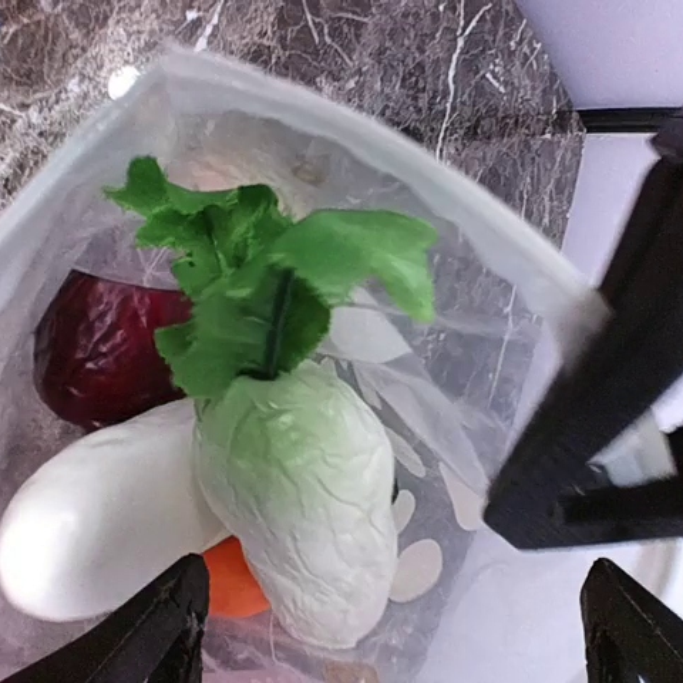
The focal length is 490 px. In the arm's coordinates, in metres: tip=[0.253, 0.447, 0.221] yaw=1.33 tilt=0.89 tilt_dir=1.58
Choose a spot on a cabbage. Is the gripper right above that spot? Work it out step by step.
Cabbage: at (302, 491)
Spot straight below the gripper: (300, 533)
Offset right in the image ~ 0.001 m
Offset up in the image ~ 0.012 m
Image right, in the arm's axes = (cos(yaw), sin(yaw)) = (cos(1.33), sin(1.33)) = (0.238, 0.971)
Image up, in the arm's axes = (-sin(yaw), cos(yaw)) = (-0.971, 0.238)
Move = offset right * image right + offset up * image up = 0.001 * (0.238, 0.971) + 0.012 * (-0.971, 0.238) = (-0.011, 0.004) m
Target = tip + move = (0.253, 0.447) + (-0.011, 0.004) = (0.242, 0.451) m
Distance to move = sqrt((-0.011)**2 + 0.004**2) = 0.012 m
Lined up (within 0.02 m)? 0.012 < 0.02, so yes
